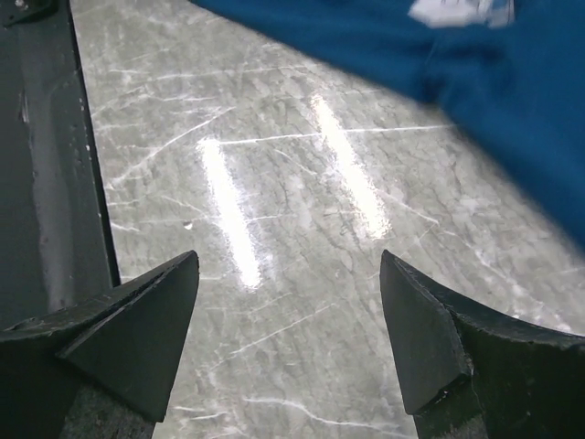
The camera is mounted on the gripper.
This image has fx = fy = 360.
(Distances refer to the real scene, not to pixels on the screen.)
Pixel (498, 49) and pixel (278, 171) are 21.4 cm apart.
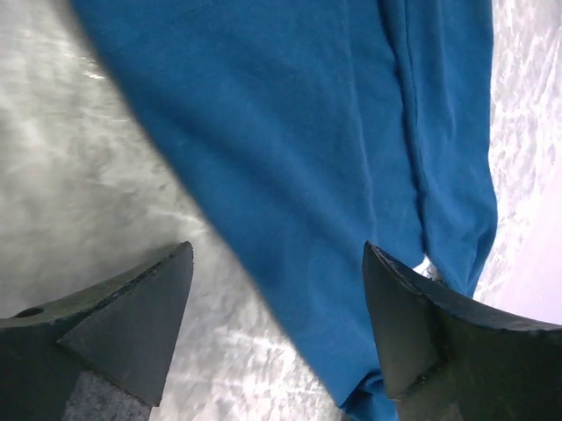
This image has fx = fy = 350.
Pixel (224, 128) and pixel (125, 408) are 10.2 cm apart.
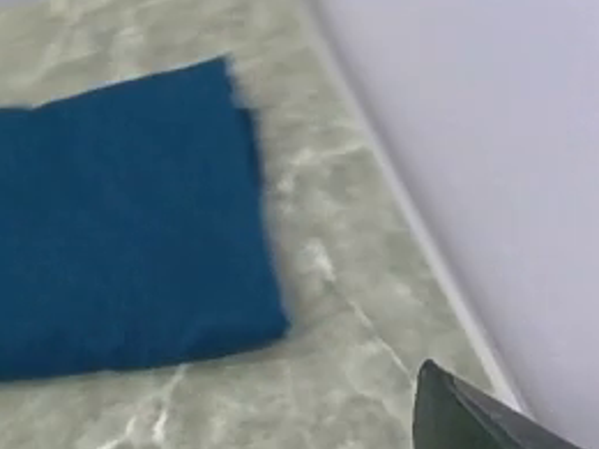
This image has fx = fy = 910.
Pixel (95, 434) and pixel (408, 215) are 23.4 cm apart.
